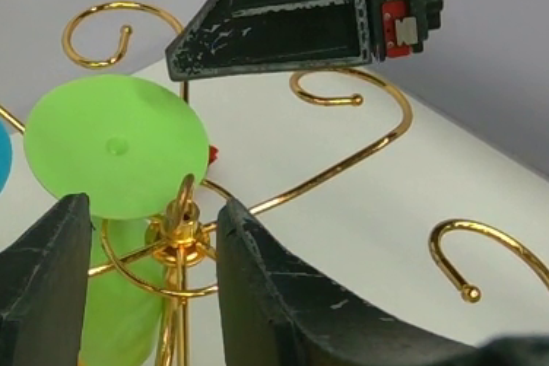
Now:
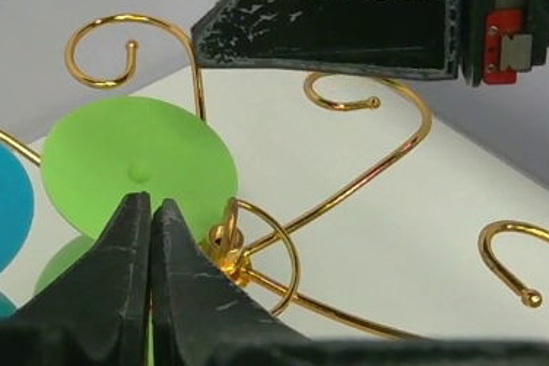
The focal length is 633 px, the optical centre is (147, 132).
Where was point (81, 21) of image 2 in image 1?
[78, 9]
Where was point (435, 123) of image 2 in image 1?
[419, 107]
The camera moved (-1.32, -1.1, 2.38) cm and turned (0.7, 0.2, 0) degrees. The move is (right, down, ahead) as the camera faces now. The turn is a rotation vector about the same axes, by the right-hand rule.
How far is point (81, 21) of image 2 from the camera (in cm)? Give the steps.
Match in image 1: (78, 9)
Lens distortion: small
With the camera's turn undone = (78, 9) rotated by (-0.7, -0.2, 0) degrees = (76, 17)
Shift in x = 76 − 81 = -5 px, too small to triangulate
Depth by eye ≈ 67.4 cm
